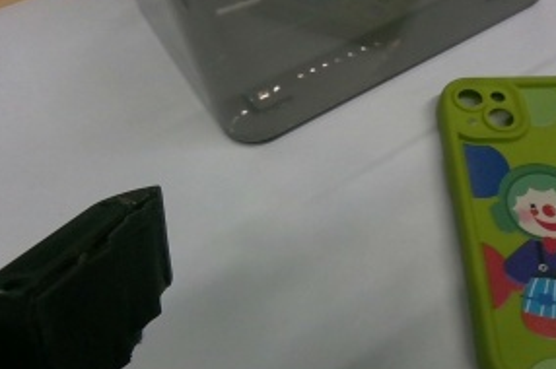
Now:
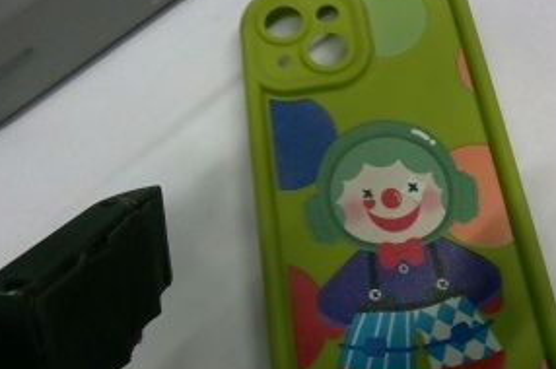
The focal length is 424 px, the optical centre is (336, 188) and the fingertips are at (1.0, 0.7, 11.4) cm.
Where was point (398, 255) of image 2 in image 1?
out of view
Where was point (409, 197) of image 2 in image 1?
out of view
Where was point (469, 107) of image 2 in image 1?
out of view
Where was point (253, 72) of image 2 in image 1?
[453, 125]
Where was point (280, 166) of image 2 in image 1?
[473, 182]
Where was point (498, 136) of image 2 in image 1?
out of view
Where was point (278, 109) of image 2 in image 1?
[470, 149]
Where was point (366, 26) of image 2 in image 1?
[524, 107]
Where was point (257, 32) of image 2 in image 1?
[453, 102]
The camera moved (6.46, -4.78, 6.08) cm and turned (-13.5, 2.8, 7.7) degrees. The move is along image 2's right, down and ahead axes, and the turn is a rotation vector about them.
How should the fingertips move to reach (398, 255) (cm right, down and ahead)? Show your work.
Same point in image 1: out of view, so can't triangulate
Depth: about 11.5 cm
Right of the camera = (x - centre x) * depth / focal length = (398 - 336) * 11.5 / 424 = 1.7 cm
Down from the camera = (y - centre y) * depth / focal length = (255 - 188) * 11.5 / 424 = 1.8 cm
Offset = (right, down, depth) - fingertips = (1.7, 1.8, 11.5) - (1.0, 0.7, 11.4) = (0.7, 1.1, 0.1) cm
Would closing now pinch that exact spot? maybe
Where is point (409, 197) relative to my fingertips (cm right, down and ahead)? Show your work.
Same point in image 1: out of view, so can't triangulate
Depth: about 12.0 cm
Right of the camera = (x - centre x) * depth / focal length = (409 - 336) * 12.0 / 424 = 2.1 cm
Down from the camera = (y - centre y) * depth / focal length = (197 - 188) * 12.0 / 424 = 0.3 cm
Offset = (right, down, depth) - fingertips = (2.1, 0.3, 12.0) - (1.0, 0.7, 11.4) = (1.1, -0.4, 0.6) cm
Would closing now pinch that exact spot? maybe
